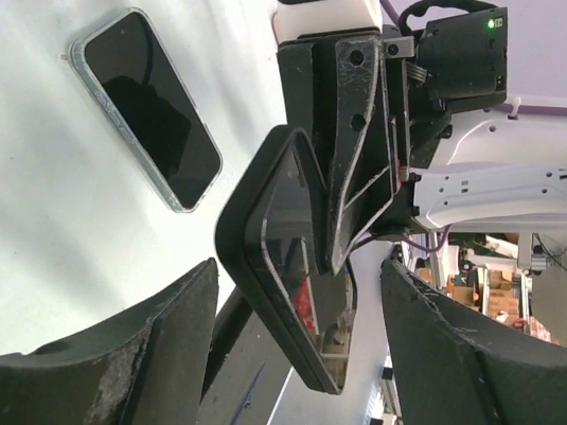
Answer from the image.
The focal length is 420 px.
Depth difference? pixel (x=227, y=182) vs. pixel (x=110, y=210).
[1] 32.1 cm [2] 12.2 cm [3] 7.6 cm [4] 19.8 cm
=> 2
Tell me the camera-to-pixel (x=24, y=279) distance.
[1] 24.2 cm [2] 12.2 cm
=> 1
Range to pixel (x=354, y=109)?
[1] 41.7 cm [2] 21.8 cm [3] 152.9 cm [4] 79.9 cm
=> 2
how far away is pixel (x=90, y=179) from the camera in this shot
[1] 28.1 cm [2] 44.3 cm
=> 1
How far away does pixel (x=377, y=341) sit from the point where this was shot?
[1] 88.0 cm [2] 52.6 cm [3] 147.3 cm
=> 1
